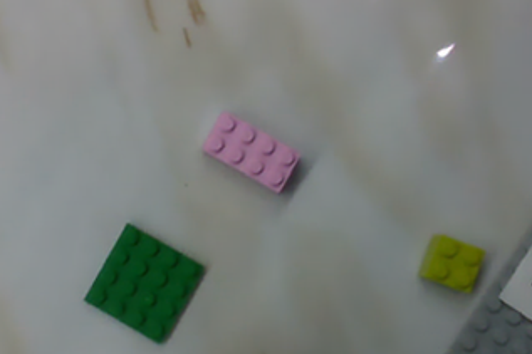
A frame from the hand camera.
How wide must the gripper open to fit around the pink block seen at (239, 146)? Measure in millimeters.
16 mm
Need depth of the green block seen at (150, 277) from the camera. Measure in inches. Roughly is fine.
10 in
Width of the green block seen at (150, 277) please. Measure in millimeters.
31 mm
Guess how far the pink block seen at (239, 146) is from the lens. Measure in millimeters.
263 mm
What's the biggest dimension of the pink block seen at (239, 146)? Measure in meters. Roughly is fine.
0.03 m
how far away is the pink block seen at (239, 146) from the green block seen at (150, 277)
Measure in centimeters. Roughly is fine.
6 cm
